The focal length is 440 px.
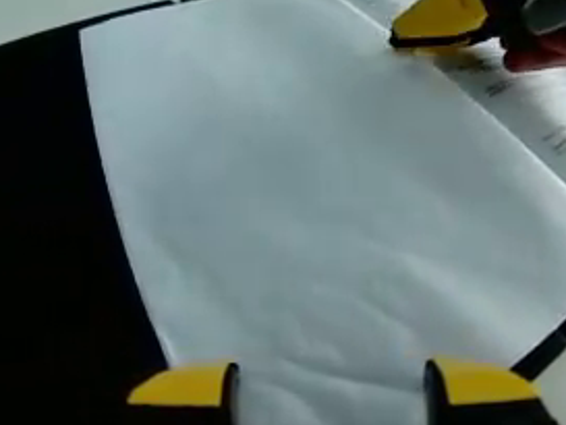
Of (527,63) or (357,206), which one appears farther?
(527,63)

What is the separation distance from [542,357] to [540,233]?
0.056m

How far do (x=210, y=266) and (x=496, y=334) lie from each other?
105 mm

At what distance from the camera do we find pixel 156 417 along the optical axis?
8.6cm

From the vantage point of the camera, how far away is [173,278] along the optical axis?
0.497 ft

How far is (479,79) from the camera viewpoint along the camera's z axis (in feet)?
0.751

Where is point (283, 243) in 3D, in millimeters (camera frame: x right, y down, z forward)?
(0, 12, 162)

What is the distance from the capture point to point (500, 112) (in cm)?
21.0

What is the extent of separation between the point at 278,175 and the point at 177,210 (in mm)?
45

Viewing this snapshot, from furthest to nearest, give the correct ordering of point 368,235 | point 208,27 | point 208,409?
point 208,27 > point 368,235 > point 208,409

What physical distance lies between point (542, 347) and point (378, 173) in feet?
0.326

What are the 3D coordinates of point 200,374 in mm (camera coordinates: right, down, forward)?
(-22, 42, 108)

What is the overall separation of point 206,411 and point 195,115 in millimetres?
149

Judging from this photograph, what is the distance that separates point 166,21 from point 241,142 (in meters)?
0.135

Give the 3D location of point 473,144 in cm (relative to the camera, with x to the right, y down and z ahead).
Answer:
(9.2, -3.2, 19.5)

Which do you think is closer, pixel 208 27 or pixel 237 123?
pixel 237 123

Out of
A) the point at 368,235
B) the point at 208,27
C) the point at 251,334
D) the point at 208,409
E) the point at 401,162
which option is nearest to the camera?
the point at 208,409

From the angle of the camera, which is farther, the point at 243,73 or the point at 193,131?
the point at 243,73

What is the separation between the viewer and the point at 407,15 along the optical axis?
8.08 inches

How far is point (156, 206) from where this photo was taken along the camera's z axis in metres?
0.172

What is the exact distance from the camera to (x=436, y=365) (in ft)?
0.350

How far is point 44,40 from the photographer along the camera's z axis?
0.842 feet

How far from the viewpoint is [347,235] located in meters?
0.164
